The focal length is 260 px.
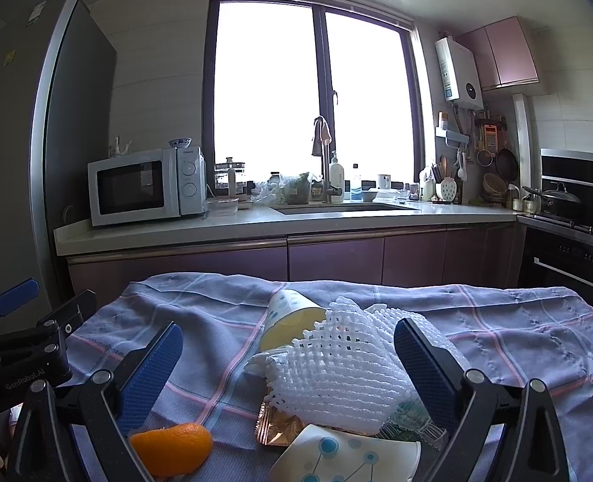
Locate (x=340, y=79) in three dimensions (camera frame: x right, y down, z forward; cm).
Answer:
(28.6, -101.8, 140.3)

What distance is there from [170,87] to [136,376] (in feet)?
4.612

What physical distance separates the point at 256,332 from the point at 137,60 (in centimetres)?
147.3

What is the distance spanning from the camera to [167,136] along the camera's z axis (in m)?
1.094

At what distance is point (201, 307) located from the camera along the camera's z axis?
39.0 cm

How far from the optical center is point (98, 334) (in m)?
0.278

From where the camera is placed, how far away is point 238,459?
0.146 meters

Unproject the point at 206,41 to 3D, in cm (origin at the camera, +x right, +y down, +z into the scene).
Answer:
(-48.8, -113.5, 108.4)

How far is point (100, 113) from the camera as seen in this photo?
33.54 inches

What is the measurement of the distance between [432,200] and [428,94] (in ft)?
2.509

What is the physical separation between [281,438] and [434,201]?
1690 millimetres

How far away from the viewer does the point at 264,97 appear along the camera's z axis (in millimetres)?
1309

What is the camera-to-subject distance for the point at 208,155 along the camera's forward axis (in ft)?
4.098

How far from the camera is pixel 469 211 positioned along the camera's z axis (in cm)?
109.1

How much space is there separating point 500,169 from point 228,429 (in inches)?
85.44

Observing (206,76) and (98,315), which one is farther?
(206,76)

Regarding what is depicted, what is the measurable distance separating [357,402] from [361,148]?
159.2cm

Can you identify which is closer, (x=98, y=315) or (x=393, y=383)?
(x=393, y=383)

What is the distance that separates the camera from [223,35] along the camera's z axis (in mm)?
1152

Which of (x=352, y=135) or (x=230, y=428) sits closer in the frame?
(x=230, y=428)

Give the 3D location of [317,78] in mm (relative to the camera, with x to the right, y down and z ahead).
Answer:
(132, -987, 1355)

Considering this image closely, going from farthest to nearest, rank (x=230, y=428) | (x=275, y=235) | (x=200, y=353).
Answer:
(x=275, y=235)
(x=200, y=353)
(x=230, y=428)

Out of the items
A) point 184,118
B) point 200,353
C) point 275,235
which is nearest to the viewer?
point 200,353
